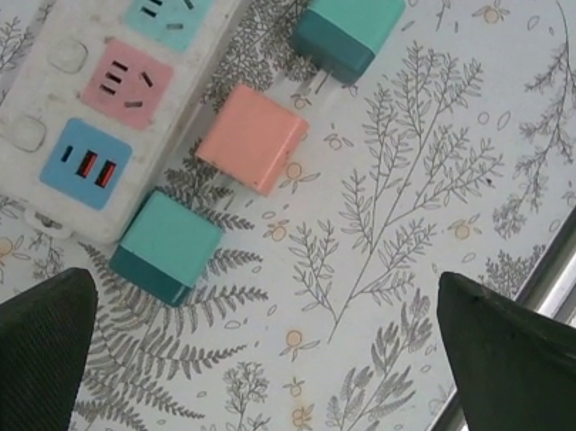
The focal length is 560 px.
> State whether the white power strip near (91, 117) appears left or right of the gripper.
left
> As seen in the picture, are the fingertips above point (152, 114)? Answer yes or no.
no
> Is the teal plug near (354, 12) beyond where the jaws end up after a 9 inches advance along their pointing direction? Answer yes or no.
no
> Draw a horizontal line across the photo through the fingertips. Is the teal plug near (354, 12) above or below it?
above
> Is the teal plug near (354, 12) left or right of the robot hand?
right
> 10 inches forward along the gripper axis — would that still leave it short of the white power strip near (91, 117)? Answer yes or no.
no
